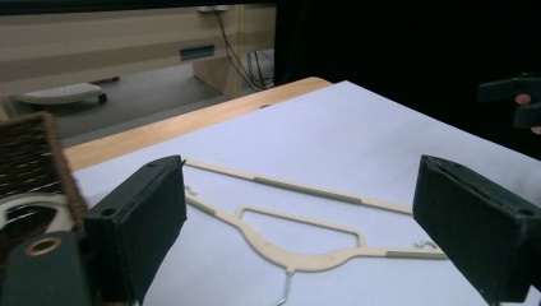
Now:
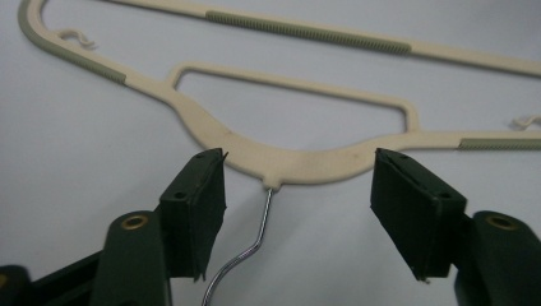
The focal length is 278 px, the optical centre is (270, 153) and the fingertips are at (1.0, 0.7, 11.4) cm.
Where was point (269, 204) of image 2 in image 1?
[288, 281]
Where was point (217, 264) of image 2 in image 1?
out of view
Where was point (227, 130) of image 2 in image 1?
[268, 242]
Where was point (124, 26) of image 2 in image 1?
[211, 183]
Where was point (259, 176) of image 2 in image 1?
[284, 266]
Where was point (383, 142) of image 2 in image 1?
[346, 251]
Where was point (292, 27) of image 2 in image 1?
[299, 187]
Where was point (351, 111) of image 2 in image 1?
[330, 234]
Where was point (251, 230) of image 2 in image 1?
[279, 294]
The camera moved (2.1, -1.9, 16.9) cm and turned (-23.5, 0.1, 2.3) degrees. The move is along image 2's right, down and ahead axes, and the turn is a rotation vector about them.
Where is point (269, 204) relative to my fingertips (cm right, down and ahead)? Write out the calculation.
Match in image 1: (288, 281)
Lens distortion: small
Corrected for the turn = (288, 281) rotated by (23.5, -0.1, -2.3) degrees = (288, 158)
Parallax in y = 158 - 204 = -46 px
Pixels from centre = 158 - 153 = 5 px
Depth = (focal length * move down - pixels from centre * move ahead) / parallax = (278 * (-1.9) - 5 * 16.9) / (-46) = (-528.2 - 84.5) / (-46) = -612.7 / (-46) = 13.3 cm
Right of the camera = (x - centre x) * depth / focal length = (269 - 270) * 13.3 / 278 = 0.0 cm
Down from the camera = (y - centre y) * depth / focal length = (204 - 153) * 13.3 / 278 = 2.4 cm
Offset = (right, down, depth) - fingertips = (0.0, 2.4, 13.3) - (1.0, 0.7, 11.4) = (-1.0, 1.7, 1.9) cm
Between the fingers? no
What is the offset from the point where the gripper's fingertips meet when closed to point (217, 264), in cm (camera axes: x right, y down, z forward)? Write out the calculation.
Match in image 1: out of view, so can't triangulate
Estimated depth ~ 12.2 cm
Right of the camera = (x - centre x) * depth / focal length = (217 - 270) * 12.2 / 278 = -2.3 cm
Down from the camera = (y - centre y) * depth / focal length = (264 - 153) * 12.2 / 278 = 4.9 cm
Offset = (right, down, depth) - fingertips = (-2.3, 4.9, 12.2) - (1.0, 0.7, 11.4) = (-3.3, 4.2, 0.8) cm
Between the fingers? no
